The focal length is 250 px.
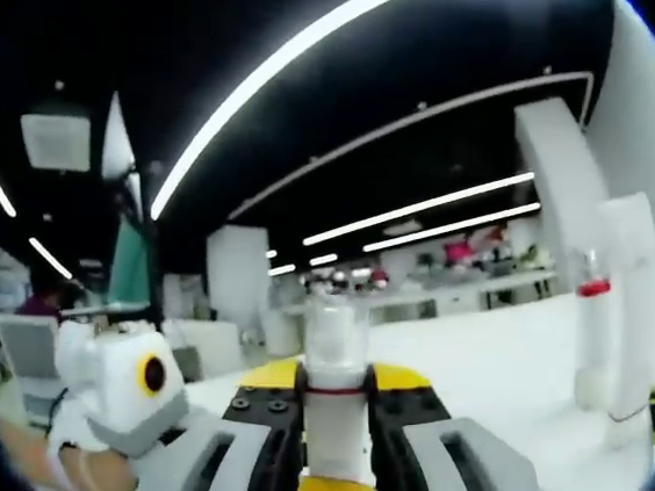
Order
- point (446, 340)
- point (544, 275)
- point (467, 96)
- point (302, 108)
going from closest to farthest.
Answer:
point (446, 340)
point (544, 275)
point (467, 96)
point (302, 108)

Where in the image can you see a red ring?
(595, 288)

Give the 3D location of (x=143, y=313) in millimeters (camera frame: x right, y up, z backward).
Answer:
(-638, -225, -653)

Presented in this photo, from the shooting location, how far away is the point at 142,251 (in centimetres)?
68.7

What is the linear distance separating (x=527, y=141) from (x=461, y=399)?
9.806 ft

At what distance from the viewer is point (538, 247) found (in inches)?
136.65

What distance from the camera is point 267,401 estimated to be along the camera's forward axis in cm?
7.3

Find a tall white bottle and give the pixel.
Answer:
[631,317]

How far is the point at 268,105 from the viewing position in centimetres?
239.8

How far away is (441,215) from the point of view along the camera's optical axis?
462.8cm

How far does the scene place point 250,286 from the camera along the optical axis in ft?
15.318

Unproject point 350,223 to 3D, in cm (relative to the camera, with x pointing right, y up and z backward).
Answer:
(45.6, 45.0, -498.8)

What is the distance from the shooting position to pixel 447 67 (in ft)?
5.743

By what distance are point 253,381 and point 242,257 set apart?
16.528 feet

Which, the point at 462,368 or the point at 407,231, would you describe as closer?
the point at 462,368

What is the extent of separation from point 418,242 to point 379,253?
2.856ft

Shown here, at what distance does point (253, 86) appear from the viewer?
1637 millimetres

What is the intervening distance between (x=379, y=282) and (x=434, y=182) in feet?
7.392

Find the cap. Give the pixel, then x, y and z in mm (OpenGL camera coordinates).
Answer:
(332, 318), at (2, -32, -105)

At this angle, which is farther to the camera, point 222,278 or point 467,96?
point 222,278
